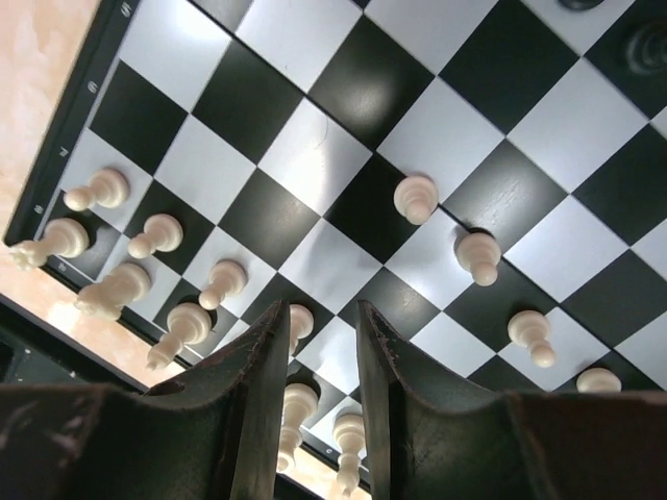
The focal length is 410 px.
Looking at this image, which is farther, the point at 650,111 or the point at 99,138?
the point at 99,138

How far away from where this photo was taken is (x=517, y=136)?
13.9 centimetres

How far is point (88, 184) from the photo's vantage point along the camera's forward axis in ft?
0.559

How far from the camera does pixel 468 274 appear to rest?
161mm

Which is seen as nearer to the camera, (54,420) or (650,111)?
(54,420)

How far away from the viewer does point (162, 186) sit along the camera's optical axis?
6.54 inches

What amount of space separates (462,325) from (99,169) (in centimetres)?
16.4

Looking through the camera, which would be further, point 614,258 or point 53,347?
point 53,347

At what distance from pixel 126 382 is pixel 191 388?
204 mm

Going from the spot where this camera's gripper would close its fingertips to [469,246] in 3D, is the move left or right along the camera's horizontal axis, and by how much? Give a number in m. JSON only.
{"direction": "right", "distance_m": 0.054}

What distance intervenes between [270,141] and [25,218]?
12.2 centimetres

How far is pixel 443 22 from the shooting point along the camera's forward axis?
12.9 cm

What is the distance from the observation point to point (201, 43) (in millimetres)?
142

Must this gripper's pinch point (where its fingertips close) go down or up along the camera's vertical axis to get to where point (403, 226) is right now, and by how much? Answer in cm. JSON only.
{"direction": "up", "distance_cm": 3.0}

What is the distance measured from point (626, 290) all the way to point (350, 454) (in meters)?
0.133

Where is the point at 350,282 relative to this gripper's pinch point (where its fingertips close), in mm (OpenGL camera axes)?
(11, 8, -21)

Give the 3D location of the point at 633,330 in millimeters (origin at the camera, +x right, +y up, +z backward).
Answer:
(119, -31, -161)

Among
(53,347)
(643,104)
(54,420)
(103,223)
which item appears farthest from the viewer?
(53,347)

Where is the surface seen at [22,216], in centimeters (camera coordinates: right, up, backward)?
(-14.0, 1.7, -18.2)

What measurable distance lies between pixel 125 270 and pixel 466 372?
0.156 meters

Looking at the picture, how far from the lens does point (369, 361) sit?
105mm

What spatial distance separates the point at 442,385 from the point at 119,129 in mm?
153

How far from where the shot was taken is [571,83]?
0.130 metres

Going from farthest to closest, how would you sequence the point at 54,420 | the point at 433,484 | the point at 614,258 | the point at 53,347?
1. the point at 53,347
2. the point at 614,258
3. the point at 433,484
4. the point at 54,420

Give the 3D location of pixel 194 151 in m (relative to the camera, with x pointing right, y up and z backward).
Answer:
(-0.054, 0.040, -0.158)

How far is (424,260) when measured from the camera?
162 mm

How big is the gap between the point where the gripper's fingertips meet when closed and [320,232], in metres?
0.032
